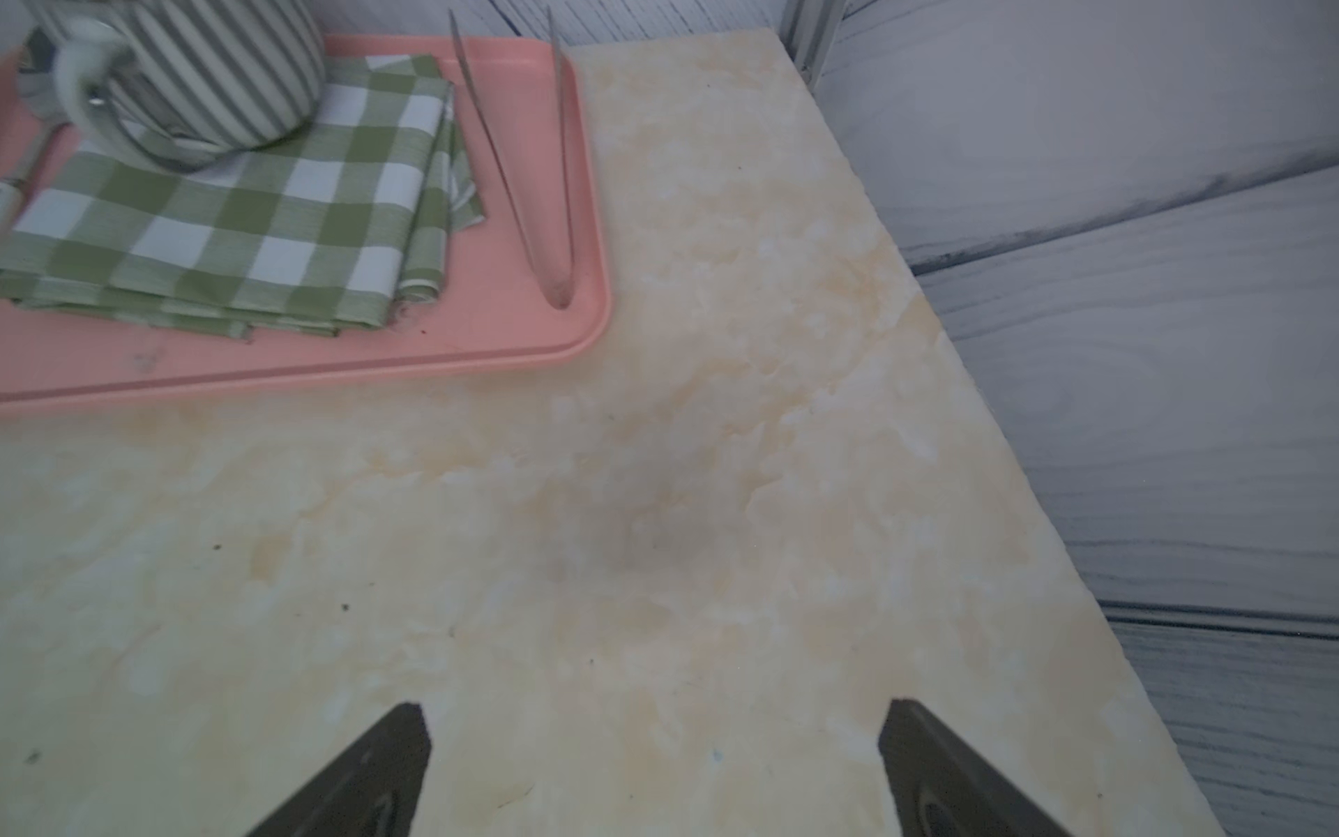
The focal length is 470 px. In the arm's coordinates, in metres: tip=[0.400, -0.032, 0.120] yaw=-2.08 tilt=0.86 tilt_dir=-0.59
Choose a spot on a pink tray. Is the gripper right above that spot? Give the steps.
Pink tray: pixel (169, 358)
Spot straight below the gripper: (637, 680)
Offset right in the image ≈ -0.217 m
Offset up in the image ≈ 0.123 m
Image right, in the arm's axes = (cos(yaw), sin(yaw)) = (cos(-2.08), sin(-2.08)) = (-0.487, -0.873)
Image up, in the arm's axes = (-sin(yaw), cos(yaw)) = (0.873, -0.487)
Move = offset right × image right + offset up × image up = -0.217 × (-0.487, -0.873) + 0.123 × (0.873, -0.487) = (0.213, 0.130) m
New position = tip + move = (0.400, -0.032) + (0.213, 0.130) = (0.613, 0.098) m
Distance to move = √(0.213² + 0.130²) = 0.250 m
Lined up (within 0.02 m)? 0.250 ≥ 0.02, so no
